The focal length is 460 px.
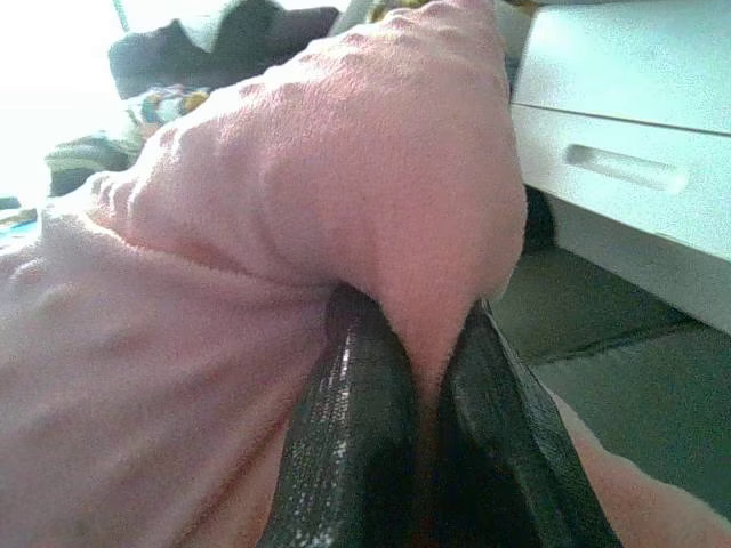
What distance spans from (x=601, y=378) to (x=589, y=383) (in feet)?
0.040

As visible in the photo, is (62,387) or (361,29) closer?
(62,387)

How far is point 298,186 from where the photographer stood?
0.271 feet

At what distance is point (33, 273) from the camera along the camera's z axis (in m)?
0.124

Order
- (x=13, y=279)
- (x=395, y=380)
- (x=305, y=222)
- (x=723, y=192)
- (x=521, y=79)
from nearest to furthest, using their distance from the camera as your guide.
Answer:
(x=395, y=380)
(x=305, y=222)
(x=13, y=279)
(x=723, y=192)
(x=521, y=79)

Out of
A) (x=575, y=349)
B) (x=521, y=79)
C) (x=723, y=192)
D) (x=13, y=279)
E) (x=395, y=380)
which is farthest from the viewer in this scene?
(x=521, y=79)

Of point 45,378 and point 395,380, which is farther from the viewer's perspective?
point 45,378

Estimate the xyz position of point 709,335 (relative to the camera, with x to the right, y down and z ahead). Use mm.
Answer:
(345, 58, 458)

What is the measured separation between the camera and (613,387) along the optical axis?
1.343 ft

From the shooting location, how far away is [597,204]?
1.634 ft

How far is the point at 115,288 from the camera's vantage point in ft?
0.363

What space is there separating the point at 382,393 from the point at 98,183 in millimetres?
137

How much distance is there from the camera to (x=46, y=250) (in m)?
0.128

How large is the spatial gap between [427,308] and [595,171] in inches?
20.08

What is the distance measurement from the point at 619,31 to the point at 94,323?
0.555 metres

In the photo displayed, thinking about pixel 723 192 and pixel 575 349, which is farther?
pixel 575 349

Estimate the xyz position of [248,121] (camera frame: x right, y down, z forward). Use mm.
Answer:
(-25, -33, 97)

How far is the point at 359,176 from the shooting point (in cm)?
7.6

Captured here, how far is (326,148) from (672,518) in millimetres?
88

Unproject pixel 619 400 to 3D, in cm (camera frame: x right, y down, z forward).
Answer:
(22.2, 10.8, 39.9)

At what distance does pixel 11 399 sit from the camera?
99 millimetres

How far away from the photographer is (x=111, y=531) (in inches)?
3.28

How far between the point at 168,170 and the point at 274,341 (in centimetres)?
5.2
